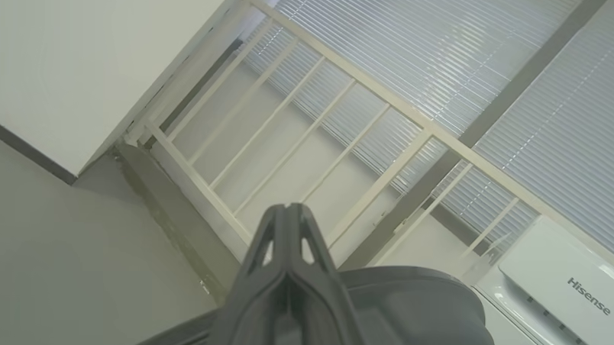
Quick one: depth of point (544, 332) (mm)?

Somewhere near 416mm.

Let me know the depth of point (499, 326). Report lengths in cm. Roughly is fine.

43cm.

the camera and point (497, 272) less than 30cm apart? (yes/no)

No

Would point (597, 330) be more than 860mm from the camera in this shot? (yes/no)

No

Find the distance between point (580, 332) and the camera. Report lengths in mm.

About 408mm.

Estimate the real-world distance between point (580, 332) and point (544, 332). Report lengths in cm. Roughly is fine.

About 4cm apart.

